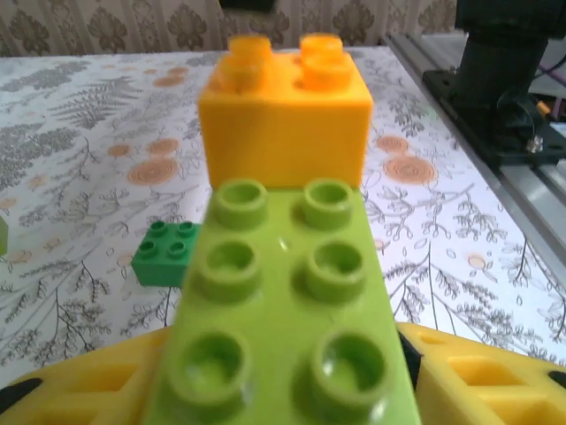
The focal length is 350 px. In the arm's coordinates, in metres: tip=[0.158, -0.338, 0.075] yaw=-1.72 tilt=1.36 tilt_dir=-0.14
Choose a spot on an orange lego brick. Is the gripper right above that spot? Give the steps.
Orange lego brick: pixel (286, 117)
Spot straight below the gripper: (292, 339)
Error right in the picture ≈ 0.002 m
Error up in the picture ≈ 0.008 m
Picture right, in the arm's axes = (cos(yaw), sin(yaw)) = (cos(-1.72), sin(-1.72)) = (-0.149, -0.989)
Picture up, in the arm's axes = (-sin(yaw), cos(yaw)) = (0.989, -0.149)
Move = error right × picture right + error up × picture up = 0.002 × (-0.149, -0.989) + 0.008 × (0.989, -0.149) = (0.008, -0.003) m
Target = tip + move = (0.158, -0.338) + (0.008, -0.003) = (0.166, -0.341) m
Distance to move = √(0.008² + (-0.003)²) = 0.009 m
Lined up (within 0.02 m)? 0.009 < 0.02, so yes
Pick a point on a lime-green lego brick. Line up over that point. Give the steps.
Lime-green lego brick: pixel (284, 338)
Spot straight below the gripper: (292, 339)
Error right in the picture ≈ 0.001 m
Error up in the picture ≈ -0.024 m
Picture right, in the arm's axes = (cos(yaw), sin(yaw)) = (cos(-1.72), sin(-1.72)) = (-0.149, -0.989)
Picture up, in the arm's axes = (-sin(yaw), cos(yaw)) = (0.989, -0.149)
Move = error right × picture right + error up × picture up = 0.001 × (-0.149, -0.989) + (-0.024) × (0.989, -0.149) = (-0.024, 0.003) m
Target = tip + move = (0.158, -0.338) + (-0.024, 0.003) = (0.134, -0.335) m
Distance to move = √((-0.024)² + 0.003²) = 0.024 m
Lined up to begin with (within 0.02 m)? 0.024 ≥ 0.02, so no
